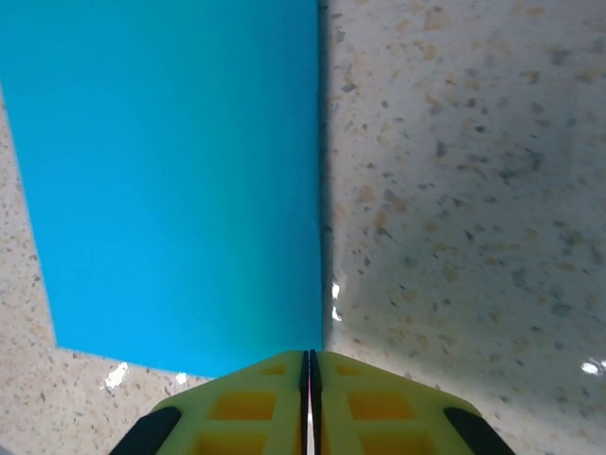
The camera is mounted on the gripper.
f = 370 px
Q: I want the one farther from the camera, the spot at x=233, y=384 or the spot at x=514, y=438.
A: the spot at x=514, y=438
Q: Judge whether the spot at x=131, y=415 lies more than 9.2 cm away from the camera.
A: yes
Q: Determine whether the spot at x=508, y=348 is positioned farther from the camera than the spot at x=34, y=390.
A: no
Q: Tell me if the spot at x=16, y=332 is nearer to the camera than 8.7 cm.
A: no
Q: Does the spot at x=431, y=229 lie beyond 4 cm of the camera?
A: yes
